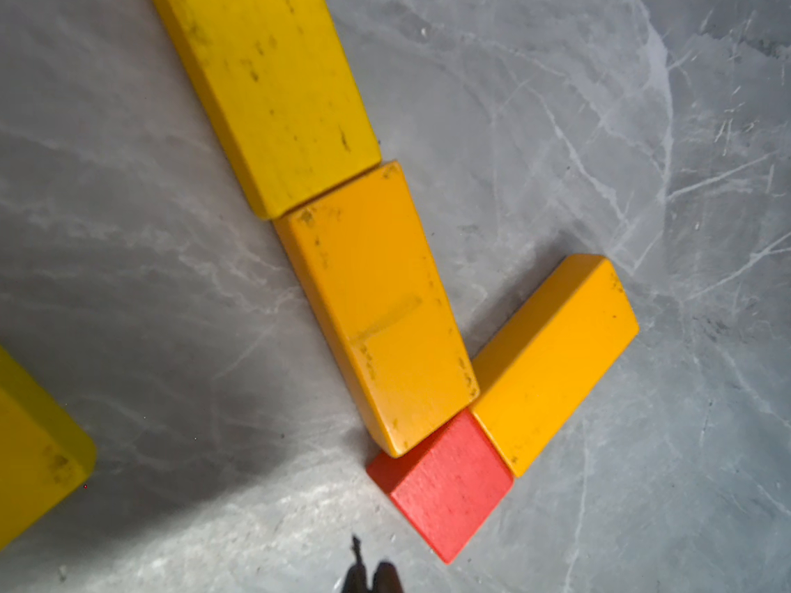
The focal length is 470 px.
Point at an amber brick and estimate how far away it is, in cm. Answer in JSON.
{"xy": [376, 304], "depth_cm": 10.9}
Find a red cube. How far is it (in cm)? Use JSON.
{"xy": [444, 485], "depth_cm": 12.6}
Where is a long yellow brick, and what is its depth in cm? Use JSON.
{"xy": [256, 51], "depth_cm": 9.0}
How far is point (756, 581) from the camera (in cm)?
24.0
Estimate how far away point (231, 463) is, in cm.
11.4
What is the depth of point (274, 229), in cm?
11.0
